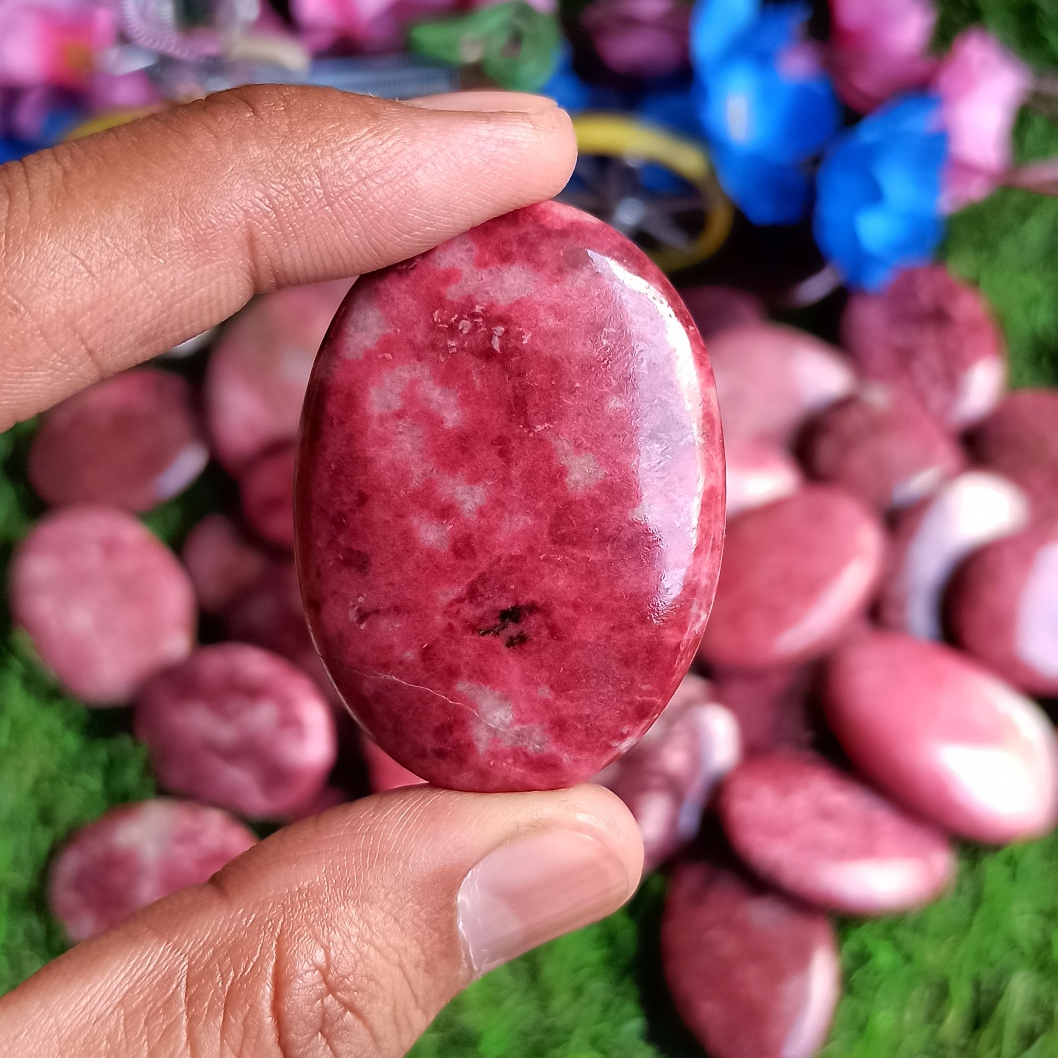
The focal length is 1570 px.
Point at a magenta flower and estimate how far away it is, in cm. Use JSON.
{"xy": [978, 113], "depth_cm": 23.1}
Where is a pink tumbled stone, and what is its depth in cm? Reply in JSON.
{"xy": [512, 502], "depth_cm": 14.0}
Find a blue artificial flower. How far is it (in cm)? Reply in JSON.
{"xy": [883, 190], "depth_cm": 22.4}
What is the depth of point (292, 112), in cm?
15.3
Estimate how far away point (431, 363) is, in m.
0.140
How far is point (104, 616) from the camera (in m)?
0.203
